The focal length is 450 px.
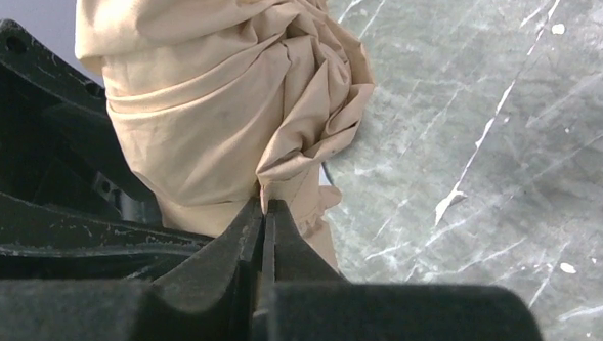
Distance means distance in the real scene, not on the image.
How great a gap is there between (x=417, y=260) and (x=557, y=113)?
14.9cm

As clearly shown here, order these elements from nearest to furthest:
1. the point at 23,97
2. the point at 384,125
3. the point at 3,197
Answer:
the point at 3,197 → the point at 23,97 → the point at 384,125

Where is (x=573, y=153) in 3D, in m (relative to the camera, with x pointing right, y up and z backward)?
(0.159, 0.010, -0.265)

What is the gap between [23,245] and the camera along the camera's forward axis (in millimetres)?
135

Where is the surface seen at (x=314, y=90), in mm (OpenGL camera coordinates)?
(4, 22, -124)

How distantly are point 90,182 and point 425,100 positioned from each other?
9.55 inches

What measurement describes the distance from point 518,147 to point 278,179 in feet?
0.71

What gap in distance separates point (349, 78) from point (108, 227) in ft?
0.31

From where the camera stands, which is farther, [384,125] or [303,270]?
[384,125]

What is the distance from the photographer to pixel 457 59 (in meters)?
0.32

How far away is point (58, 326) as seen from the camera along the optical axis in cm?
3.2

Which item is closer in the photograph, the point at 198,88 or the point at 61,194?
the point at 198,88

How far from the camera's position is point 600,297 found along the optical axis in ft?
0.86

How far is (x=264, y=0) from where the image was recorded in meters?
0.12

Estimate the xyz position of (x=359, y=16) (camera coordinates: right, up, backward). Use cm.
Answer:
(5.0, 13.3, -38.1)

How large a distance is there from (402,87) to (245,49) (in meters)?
0.26

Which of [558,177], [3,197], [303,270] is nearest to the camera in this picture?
[303,270]

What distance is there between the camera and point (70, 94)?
0.556ft

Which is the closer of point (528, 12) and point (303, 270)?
point (303, 270)

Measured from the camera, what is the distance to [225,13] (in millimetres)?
105

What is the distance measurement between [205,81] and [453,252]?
0.27 m

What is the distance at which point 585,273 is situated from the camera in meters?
0.27

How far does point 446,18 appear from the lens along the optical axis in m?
0.32
